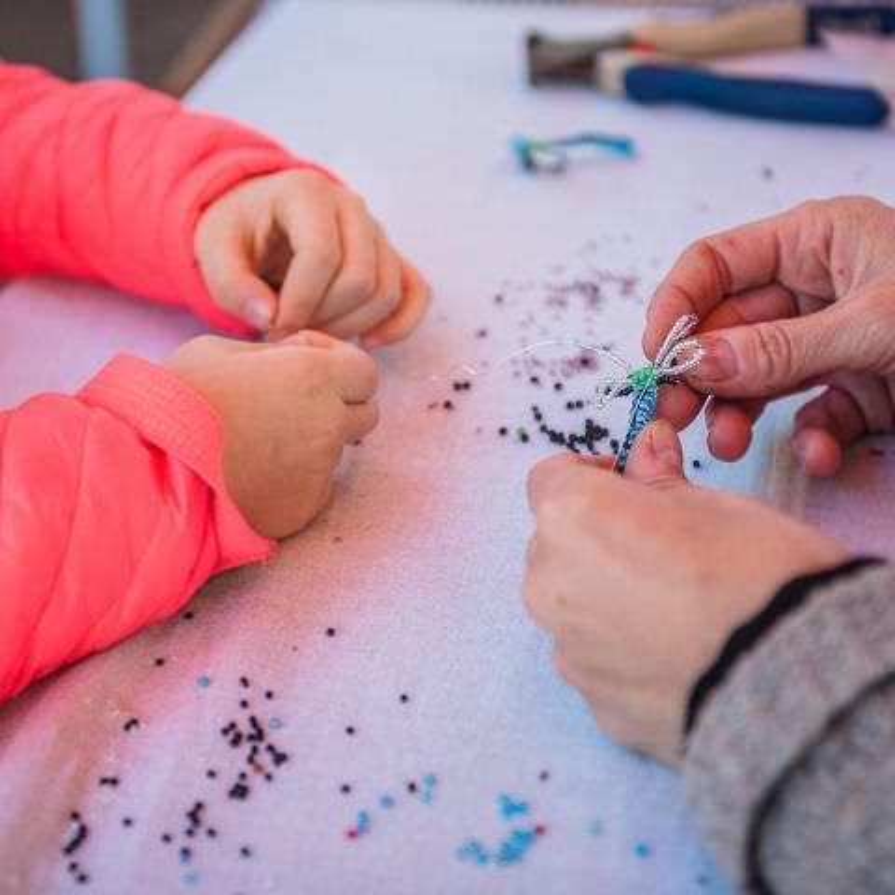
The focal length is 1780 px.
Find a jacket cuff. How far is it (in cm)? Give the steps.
Pixel: (178, 439)
Edges: (116, 357), (265, 556)
Span in pixels = √((265 − 116)² + (556 − 357)²) = 249 px
Actual span ≈ 8.0 cm
Depth = focal length × actual span / span in pixels = 1780 × 8.0 / 249 = 57.2 cm
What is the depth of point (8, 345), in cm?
70.3
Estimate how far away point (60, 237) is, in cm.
73.2
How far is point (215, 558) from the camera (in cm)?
57.7
